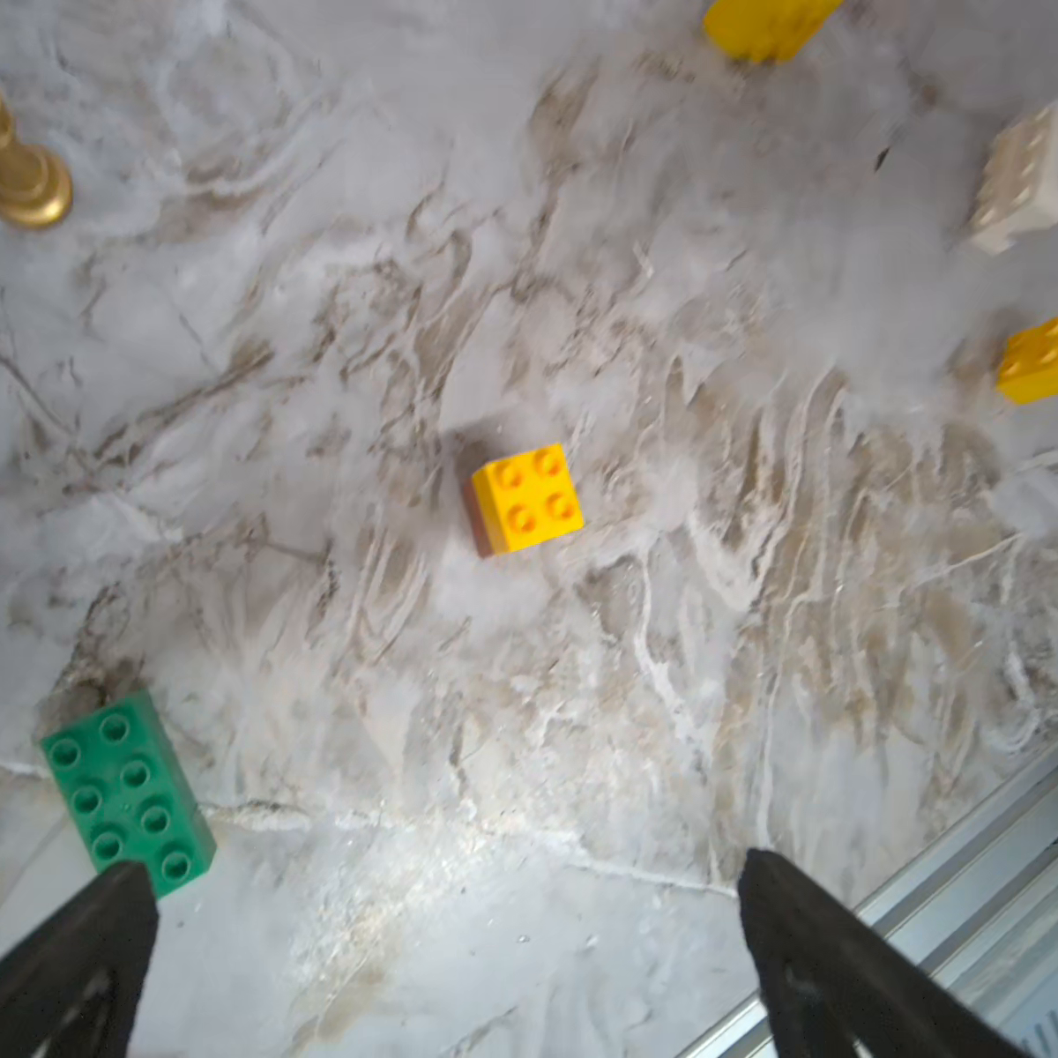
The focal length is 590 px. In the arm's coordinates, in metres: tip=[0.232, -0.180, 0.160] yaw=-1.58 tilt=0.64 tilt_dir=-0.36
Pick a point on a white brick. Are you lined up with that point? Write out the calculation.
White brick: pixel (1020, 178)
Spot straight below the gripper: (354, 734)
Gap right in the image ≈ 0.348 m
Gap up in the image ≈ 0.262 m
Image right, in the arm's axes = (cos(yaw), sin(yaw)) = (cos(-1.58), sin(-1.58)) = (-0.009, -1.000)
Image up, in the arm's axes = (-sin(yaw), cos(yaw)) = (1.000, -0.009)
Move = gap right × image right + gap up × image up = 0.348 × (-0.009, -1.000) + 0.262 × (1.000, -0.009) = (0.259, -0.350) m
New position = tip + move = (0.232, -0.180) + (0.259, -0.350) = (0.491, -0.530) m
Length of the move = √(0.259² + (-0.350)²) = 0.435 m
Lined up (within 0.02 m)? 0.435 ≥ 0.02, so no
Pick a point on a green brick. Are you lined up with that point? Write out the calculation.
Green brick: pixel (128, 794)
Spot straight below the gripper: (354, 734)
Gap right in the image ≈ -0.077 m
Gap up in the image ≈ -0.013 m
Image right, in the arm's axes = (cos(yaw), sin(yaw)) = (cos(-1.58), sin(-1.58)) = (-0.009, -1.000)
Image up, in the arm's axes = (-sin(yaw), cos(yaw)) = (1.000, -0.009)
Move = gap right × image right + gap up × image up = -0.077 × (-0.009, -1.000) + (-0.013) × (1.000, -0.009) = (-0.012, 0.077) m
New position = tip + move = (0.232, -0.180) + (-0.012, 0.077) = (0.220, -0.103) m
Length of the move = √((-0.012)² + 0.077²) = 0.078 m
Lined up (within 0.02 m)? 0.078 ≥ 0.02, so no
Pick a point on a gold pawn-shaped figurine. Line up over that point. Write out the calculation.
Gold pawn-shaped figurine: pixel (10, 152)
Spot straight below the gripper: (354, 734)
Gap right in the image ≈ -0.121 m
Gap up in the image ≈ 0.190 m
Image right, in the arm's axes = (cos(yaw), sin(yaw)) = (cos(-1.58), sin(-1.58)) = (-0.009, -1.000)
Image up, in the arm's axes = (-sin(yaw), cos(yaw)) = (1.000, -0.009)
Move = gap right × image right + gap up × image up = -0.121 × (-0.009, -1.000) + 0.190 × (1.000, -0.009) = (0.191, 0.119) m
New position = tip + move = (0.232, -0.180) + (0.191, 0.119) = (0.423, -0.061) m
Length of the move = √(0.191² + 0.119²) = 0.225 m
Lined up before the move (within 0.02 m)? 0.225 ≥ 0.02, so no
